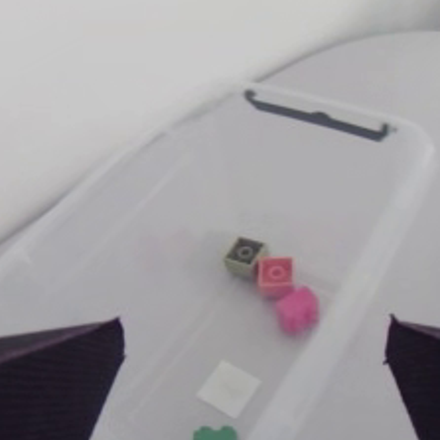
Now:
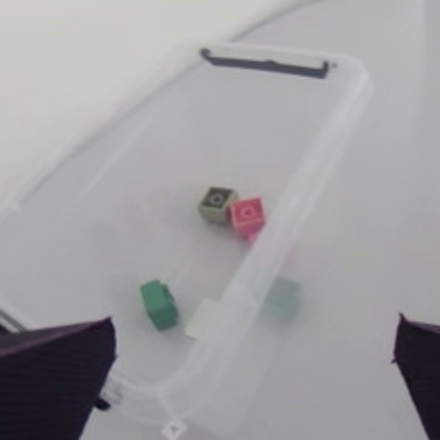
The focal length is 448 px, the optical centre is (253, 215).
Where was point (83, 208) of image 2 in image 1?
[98, 257]
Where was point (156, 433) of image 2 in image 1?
out of view
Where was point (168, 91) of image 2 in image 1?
[205, 133]
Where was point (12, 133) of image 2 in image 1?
[35, 146]
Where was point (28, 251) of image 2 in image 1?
[32, 302]
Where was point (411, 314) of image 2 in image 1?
hidden
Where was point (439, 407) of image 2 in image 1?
on the gripper
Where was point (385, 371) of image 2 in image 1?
out of view
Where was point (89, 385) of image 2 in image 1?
on the gripper
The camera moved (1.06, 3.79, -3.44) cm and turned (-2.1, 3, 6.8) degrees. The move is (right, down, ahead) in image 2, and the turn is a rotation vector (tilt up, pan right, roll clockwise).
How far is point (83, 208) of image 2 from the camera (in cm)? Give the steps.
Same point in image 1: (98, 257)
Lens distortion: too large to triangulate
Estimated depth ~ 32.7 cm
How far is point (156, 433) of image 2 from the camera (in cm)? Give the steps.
Same point in image 1: out of view, so can't triangulate
Estimated depth ~ 32.6 cm
